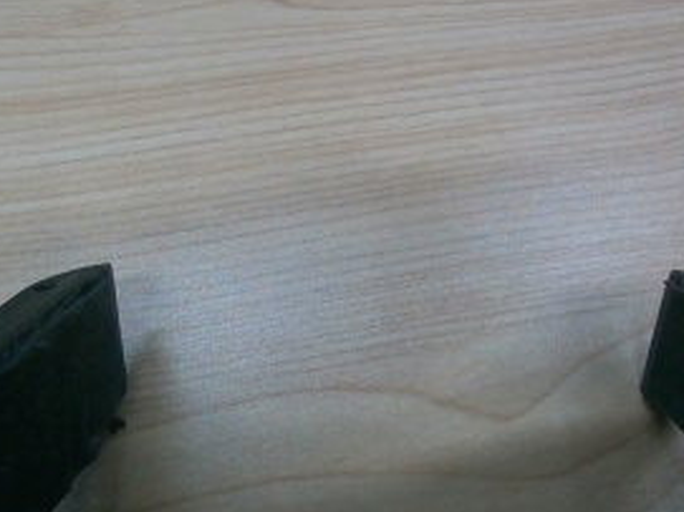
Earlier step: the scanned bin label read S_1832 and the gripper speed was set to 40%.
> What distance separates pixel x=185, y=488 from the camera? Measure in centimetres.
Approximately 10 centimetres.
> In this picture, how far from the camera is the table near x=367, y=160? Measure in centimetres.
Approximately 13 centimetres.
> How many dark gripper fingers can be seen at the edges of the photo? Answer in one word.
Two
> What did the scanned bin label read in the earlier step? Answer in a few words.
S_1832
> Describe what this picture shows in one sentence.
A pale wood-grain surface with nothing resting on it is seen between the black fingers of a gripper.
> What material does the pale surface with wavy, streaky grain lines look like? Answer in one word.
Wood
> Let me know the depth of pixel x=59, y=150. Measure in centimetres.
Approximately 12 centimetres.
